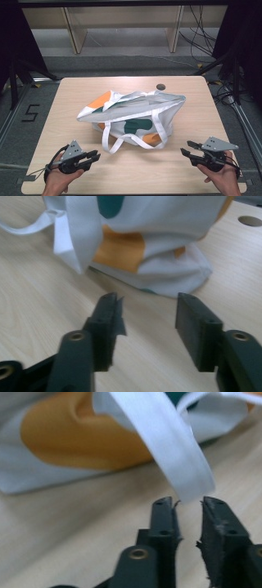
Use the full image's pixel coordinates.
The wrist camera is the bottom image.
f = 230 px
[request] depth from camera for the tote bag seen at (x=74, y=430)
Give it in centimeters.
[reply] 17.5 centimeters
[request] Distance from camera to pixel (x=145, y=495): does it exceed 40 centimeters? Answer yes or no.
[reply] no
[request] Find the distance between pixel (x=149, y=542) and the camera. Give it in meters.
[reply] 0.077 meters
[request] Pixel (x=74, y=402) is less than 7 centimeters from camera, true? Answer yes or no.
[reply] no
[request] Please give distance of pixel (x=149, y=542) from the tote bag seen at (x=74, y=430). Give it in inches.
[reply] 4.8 inches
